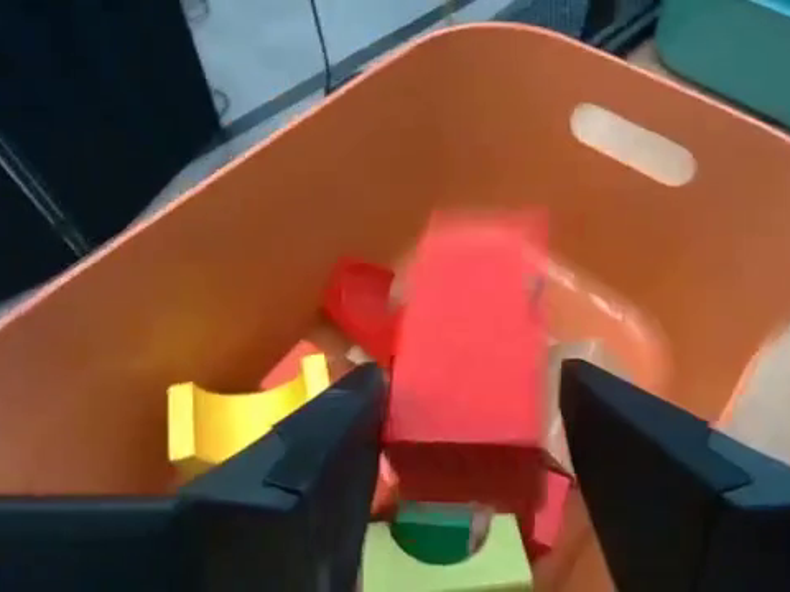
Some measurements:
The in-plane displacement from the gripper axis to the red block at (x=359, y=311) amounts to 3.8 cm left and 3.2 cm down.
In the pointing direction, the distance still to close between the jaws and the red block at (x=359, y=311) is 13.0 cm.
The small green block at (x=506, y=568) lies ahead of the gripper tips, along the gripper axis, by 5.1 cm.
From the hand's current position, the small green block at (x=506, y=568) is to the right.
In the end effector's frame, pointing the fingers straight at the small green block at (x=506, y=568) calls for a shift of 2.1 cm right and 10.1 cm down.
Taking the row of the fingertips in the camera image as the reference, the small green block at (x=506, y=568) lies below it.
